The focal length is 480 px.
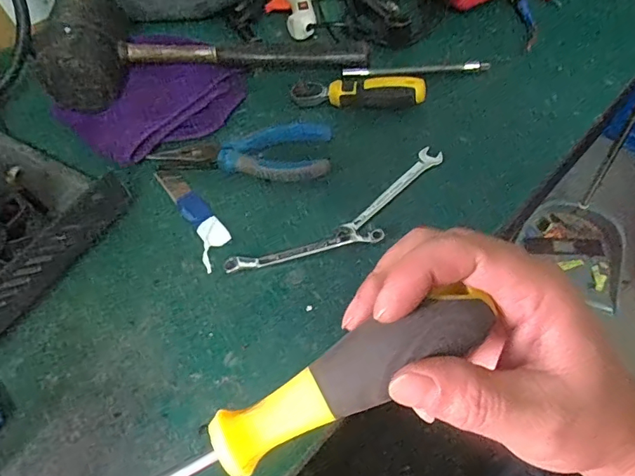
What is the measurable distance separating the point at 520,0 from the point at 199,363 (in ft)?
1.565

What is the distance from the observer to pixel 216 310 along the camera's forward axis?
36.0 cm

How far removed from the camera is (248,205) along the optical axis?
1.333ft

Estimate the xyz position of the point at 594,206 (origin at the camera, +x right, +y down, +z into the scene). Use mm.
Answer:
(718, -82, 1193)

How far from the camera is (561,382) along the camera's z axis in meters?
0.160

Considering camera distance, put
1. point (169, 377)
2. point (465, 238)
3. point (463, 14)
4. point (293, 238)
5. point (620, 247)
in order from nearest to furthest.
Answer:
point (465, 238), point (169, 377), point (293, 238), point (463, 14), point (620, 247)

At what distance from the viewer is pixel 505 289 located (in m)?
0.167

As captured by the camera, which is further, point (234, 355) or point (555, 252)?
point (555, 252)

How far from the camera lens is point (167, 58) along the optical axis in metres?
0.465

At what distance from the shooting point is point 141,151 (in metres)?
0.435

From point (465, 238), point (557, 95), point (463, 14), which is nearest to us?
point (465, 238)

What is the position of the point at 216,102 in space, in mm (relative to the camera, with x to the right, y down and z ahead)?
(-94, -127, 462)

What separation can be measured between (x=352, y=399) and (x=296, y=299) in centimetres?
18.7

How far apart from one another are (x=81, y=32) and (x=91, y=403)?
1.021 feet

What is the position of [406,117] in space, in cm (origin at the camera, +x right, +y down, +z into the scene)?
(8.1, -11.1, 43.4)

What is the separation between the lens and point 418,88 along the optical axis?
42.5 cm

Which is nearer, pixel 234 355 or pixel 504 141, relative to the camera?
pixel 234 355

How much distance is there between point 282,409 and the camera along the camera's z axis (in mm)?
169

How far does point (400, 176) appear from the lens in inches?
15.96

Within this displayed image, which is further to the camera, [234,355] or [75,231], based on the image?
[75,231]

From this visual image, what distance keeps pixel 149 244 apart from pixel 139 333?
7.5 centimetres

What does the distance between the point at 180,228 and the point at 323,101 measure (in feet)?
0.582

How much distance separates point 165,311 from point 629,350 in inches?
54.06
